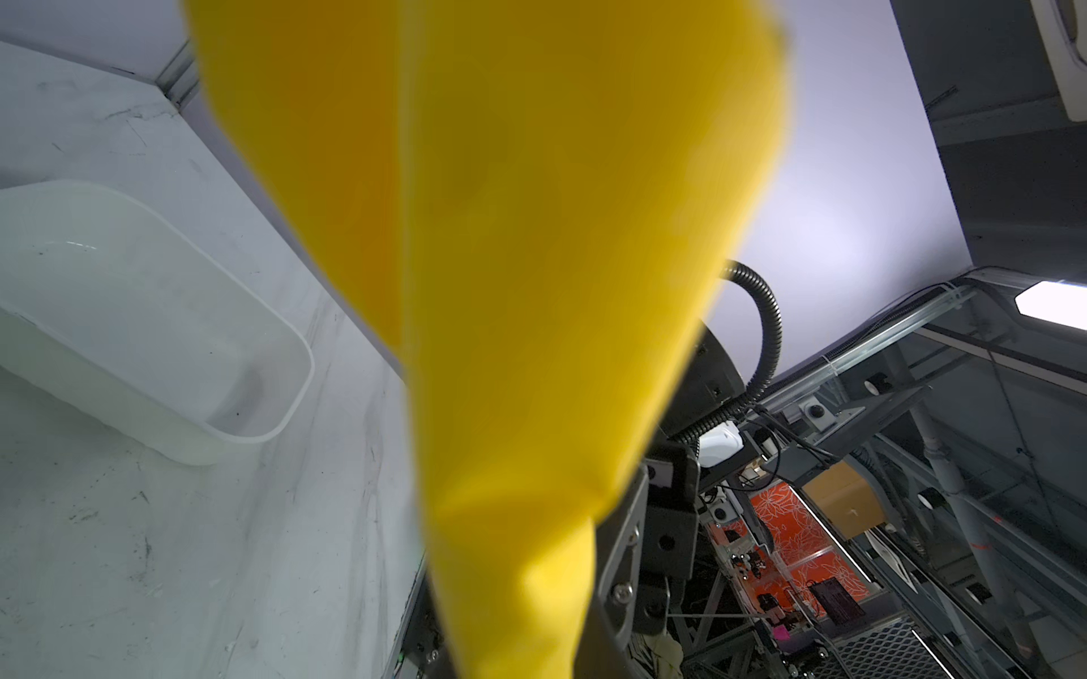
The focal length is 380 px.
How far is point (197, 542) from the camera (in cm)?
31.4
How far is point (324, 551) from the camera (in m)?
0.401
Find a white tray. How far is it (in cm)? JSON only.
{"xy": [133, 329], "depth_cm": 36.0}
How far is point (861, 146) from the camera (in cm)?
61.5
